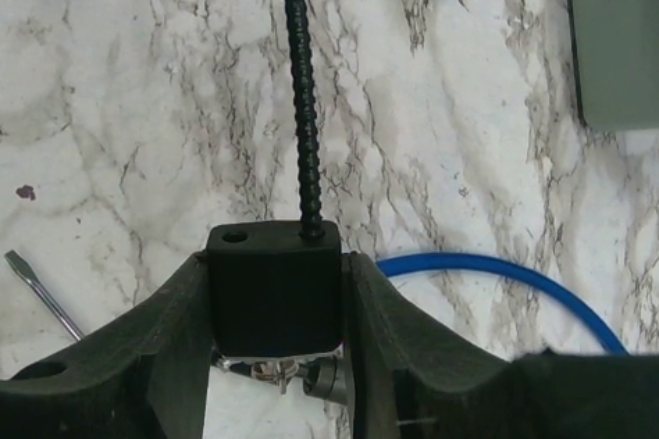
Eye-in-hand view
depth of the black block
Answer in a sentence.
The distance between the lens and the black block is 13.8 centimeters.
By how much, and which way, is the black block off to the side of the gripper? Answer in a sentence.
Lining my fingers up with the black block takes a sideways move of 0.3 centimeters left.
